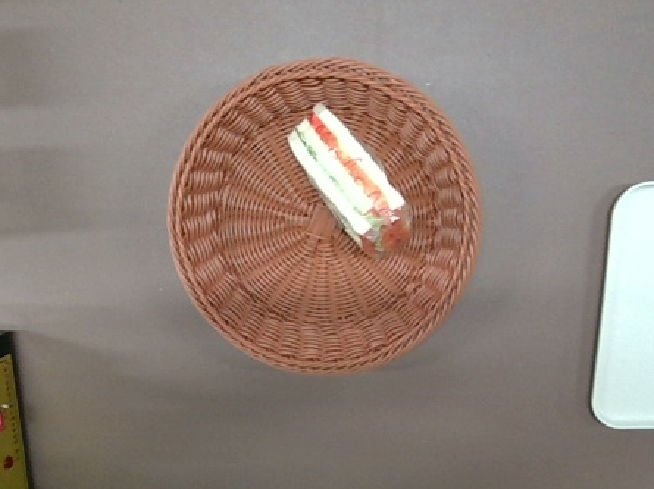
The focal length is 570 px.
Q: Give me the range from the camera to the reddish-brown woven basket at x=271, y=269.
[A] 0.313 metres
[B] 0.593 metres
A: B
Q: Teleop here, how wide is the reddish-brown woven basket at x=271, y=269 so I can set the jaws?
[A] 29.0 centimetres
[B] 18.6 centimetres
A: A
